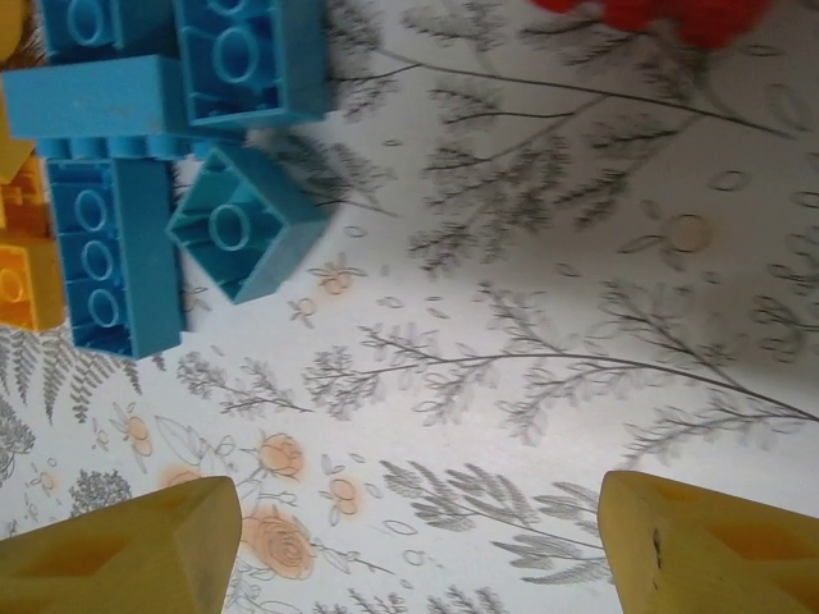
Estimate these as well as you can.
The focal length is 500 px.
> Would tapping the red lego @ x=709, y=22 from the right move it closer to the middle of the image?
Yes
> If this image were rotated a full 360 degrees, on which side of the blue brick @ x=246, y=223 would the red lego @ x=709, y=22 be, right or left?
Right
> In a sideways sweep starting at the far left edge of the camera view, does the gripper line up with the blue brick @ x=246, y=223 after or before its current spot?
Before
